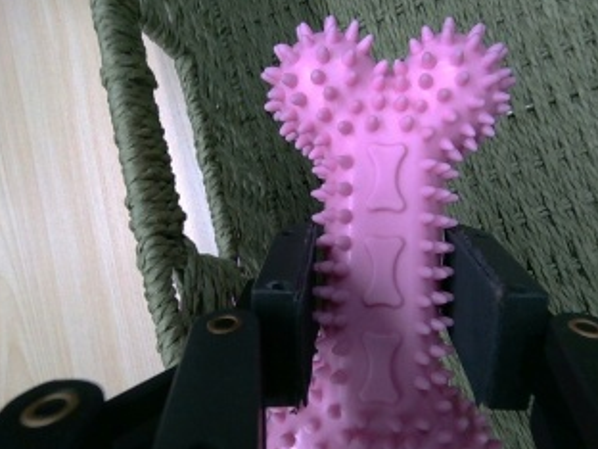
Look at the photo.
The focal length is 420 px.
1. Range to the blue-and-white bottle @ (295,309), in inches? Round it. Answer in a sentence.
I can't see the blue-and-white bottle here.
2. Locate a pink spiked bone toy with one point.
(384,254)
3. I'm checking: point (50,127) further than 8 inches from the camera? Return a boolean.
true
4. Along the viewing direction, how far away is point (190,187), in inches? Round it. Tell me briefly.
10 inches.
